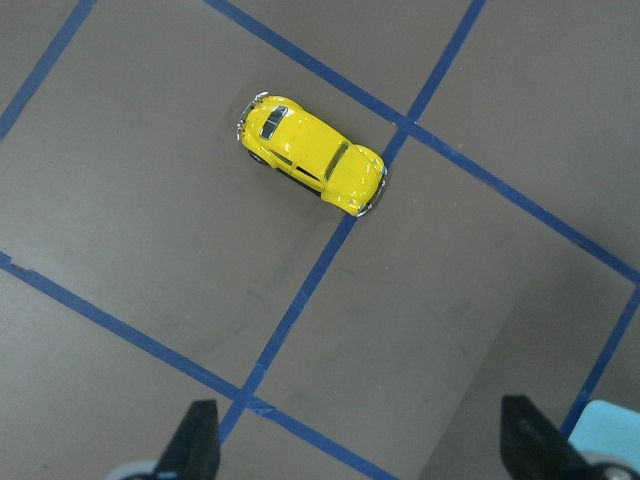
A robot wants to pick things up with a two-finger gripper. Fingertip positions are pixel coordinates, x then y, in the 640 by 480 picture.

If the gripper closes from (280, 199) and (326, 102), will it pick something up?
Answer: Yes

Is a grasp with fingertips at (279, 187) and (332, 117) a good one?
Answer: Yes

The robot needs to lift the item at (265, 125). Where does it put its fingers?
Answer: [[289, 192], [333, 119]]

